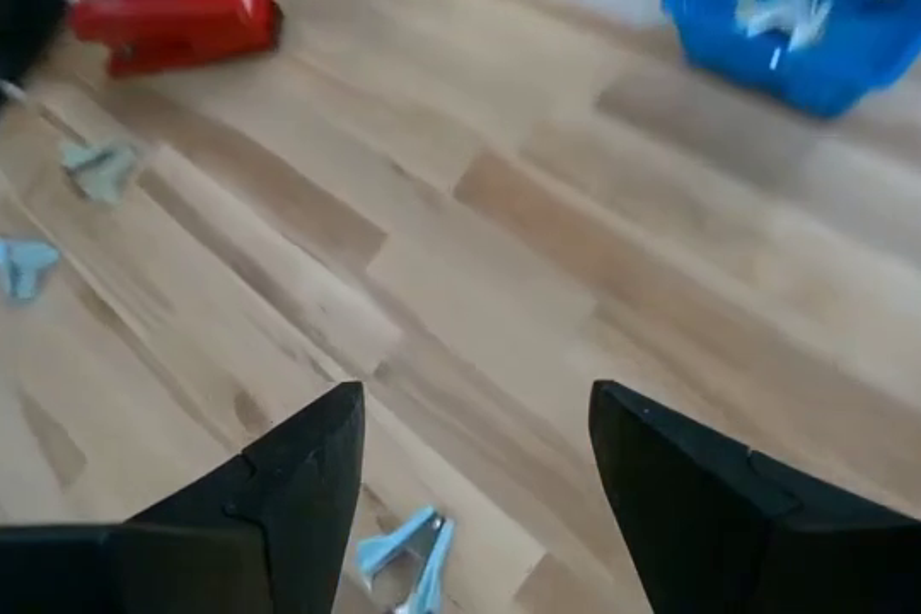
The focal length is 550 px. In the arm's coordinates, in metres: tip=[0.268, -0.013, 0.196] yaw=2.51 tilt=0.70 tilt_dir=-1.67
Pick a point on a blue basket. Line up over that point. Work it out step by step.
Blue basket: at (879, 31)
Going straight down, the gripper lands at: (605, 422)
Error right in the image ≈ 0.154 m
Error up in the image ≈ 0.202 m
Image right, in the arm's axes = (cos(yaw), sin(yaw)) = (cos(2.51), sin(2.51)) = (-0.807, 0.590)
Image up, in the arm's axes = (-sin(yaw), cos(yaw)) = (-0.590, -0.807)
Move = error right × image right + error up × image up = 0.154 × (-0.807, 0.590) + 0.202 × (-0.590, -0.807) = (-0.243, -0.072) m
New position = tip + move = (0.268, -0.013) + (-0.243, -0.072) = (0.025, -0.085) m
Distance to move = √((-0.243)² + (-0.072)²) = 0.253 m
Lined up before moving (within 0.02 m)? 0.253 ≥ 0.02, so no
